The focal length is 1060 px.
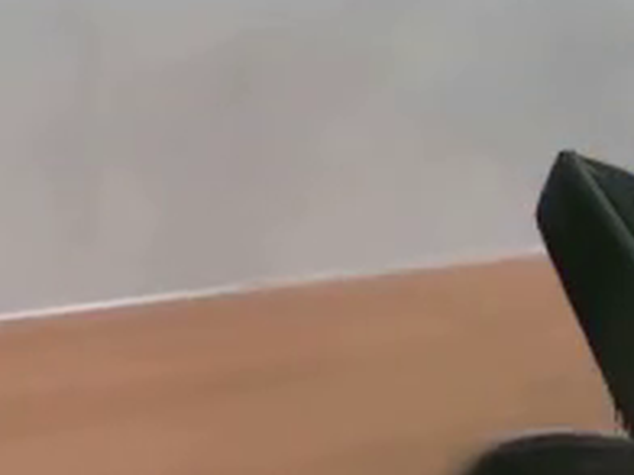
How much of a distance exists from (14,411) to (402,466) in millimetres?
279

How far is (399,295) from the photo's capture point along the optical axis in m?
0.97

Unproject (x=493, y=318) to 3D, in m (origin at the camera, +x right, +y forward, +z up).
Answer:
(0.144, 0.961, -0.069)

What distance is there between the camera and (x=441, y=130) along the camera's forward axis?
940mm

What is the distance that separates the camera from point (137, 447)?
73.5 cm

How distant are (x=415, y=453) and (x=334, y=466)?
0.204ft

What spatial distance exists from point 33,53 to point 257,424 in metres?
0.32

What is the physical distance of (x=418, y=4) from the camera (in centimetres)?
86.4

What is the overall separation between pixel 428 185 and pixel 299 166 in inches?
5.14

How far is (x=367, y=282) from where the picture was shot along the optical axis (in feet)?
3.23

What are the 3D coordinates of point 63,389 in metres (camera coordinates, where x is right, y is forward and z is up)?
(-0.192, 0.780, -0.115)

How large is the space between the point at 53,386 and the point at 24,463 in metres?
0.09

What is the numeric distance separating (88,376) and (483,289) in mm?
384

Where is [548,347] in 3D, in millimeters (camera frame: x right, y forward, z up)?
(183, 932, -91)

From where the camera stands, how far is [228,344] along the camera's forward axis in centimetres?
86.4

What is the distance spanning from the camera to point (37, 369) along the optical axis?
795 mm

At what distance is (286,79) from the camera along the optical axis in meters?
0.85

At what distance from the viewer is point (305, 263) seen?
3.121 feet

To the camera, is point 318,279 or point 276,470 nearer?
point 276,470
